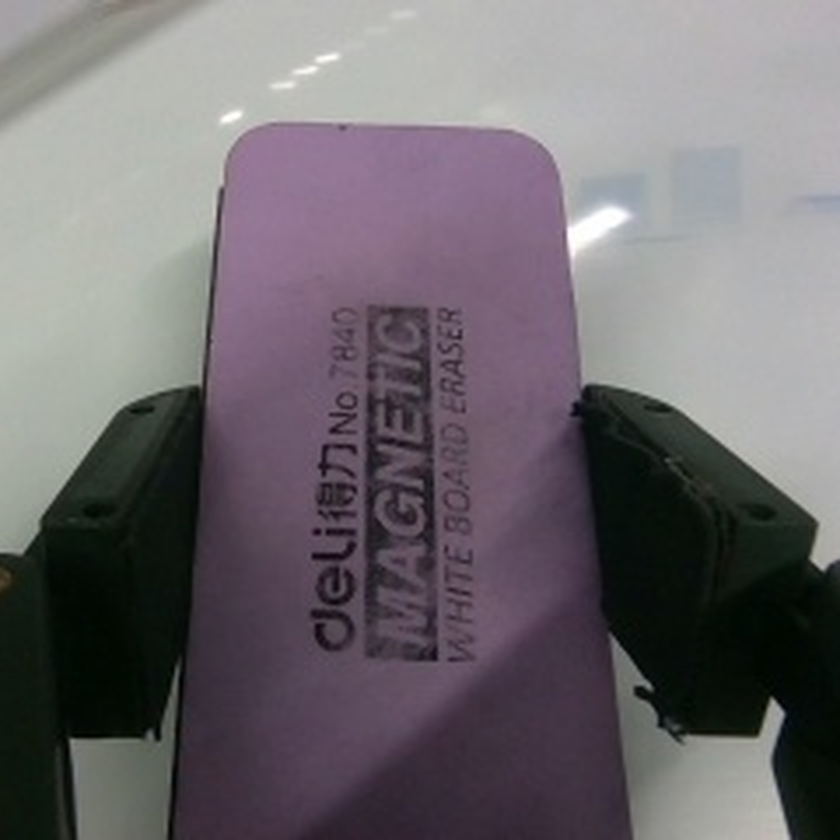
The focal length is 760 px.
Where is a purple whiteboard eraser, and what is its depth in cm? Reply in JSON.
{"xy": [397, 705], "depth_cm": 7.7}
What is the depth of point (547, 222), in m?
0.099
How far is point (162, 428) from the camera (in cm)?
8.4
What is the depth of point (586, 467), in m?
0.088
